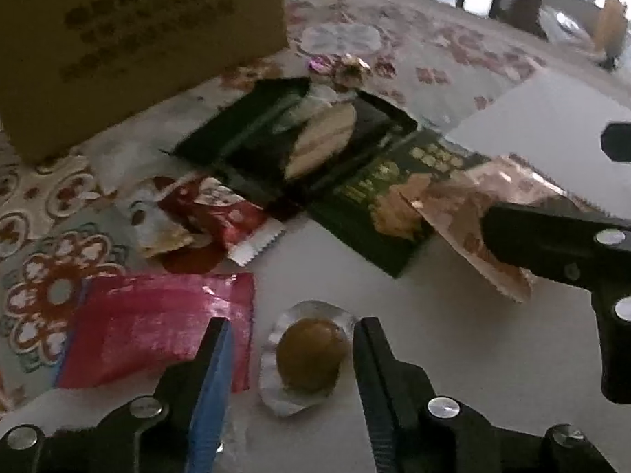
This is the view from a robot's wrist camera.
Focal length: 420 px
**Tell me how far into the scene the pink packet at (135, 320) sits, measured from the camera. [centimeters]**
around 14.8 cm

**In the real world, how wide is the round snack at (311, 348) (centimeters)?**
around 2.3 cm

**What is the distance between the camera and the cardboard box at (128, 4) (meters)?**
around 0.233 m

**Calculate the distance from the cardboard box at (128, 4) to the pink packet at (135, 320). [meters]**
around 0.202 m

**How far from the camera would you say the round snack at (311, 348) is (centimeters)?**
around 14.3 cm

